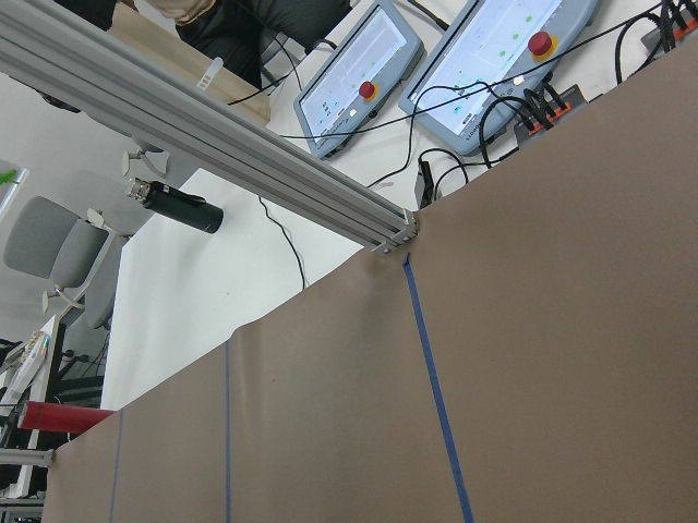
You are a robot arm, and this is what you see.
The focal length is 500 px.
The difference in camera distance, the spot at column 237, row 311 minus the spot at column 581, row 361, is 63.4 centimetres.
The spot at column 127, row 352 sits 143.0 centimetres from the camera.
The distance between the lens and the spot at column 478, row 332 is 53.4 centimetres.
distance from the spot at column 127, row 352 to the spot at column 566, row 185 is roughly 129.8 centimetres
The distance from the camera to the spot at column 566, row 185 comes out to 51.3 centimetres.
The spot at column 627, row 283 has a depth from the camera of 44.3 centimetres.
